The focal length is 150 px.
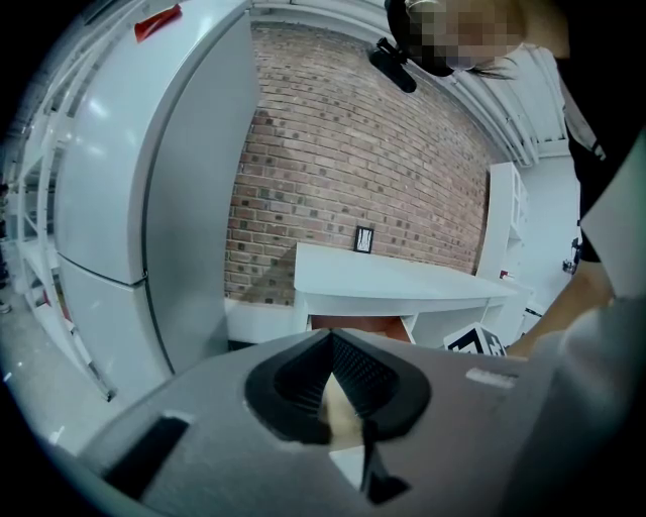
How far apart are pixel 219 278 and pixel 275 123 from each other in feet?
2.859

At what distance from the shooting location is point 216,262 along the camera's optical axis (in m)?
0.596

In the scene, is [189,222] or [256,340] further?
[256,340]

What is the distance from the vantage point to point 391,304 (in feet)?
1.118

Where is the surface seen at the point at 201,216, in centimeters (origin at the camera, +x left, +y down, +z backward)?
(42.5, -13.1, -41.7)

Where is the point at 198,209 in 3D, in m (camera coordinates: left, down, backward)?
(0.415, -0.148, -0.391)

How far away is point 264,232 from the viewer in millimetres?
773

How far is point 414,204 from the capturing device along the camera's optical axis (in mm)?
936

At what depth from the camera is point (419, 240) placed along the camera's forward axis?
1.002 meters

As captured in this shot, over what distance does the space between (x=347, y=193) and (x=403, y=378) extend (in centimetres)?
88.2

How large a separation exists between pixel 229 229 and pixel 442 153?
1611 mm

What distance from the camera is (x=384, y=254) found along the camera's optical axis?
0.957 metres

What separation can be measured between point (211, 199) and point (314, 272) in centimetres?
47.7

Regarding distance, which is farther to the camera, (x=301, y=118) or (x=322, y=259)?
(x=301, y=118)

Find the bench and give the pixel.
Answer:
(395, 279)

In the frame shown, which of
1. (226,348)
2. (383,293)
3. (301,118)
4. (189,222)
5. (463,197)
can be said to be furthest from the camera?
(463,197)

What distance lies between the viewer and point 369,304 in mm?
332

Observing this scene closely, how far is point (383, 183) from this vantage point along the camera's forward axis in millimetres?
858
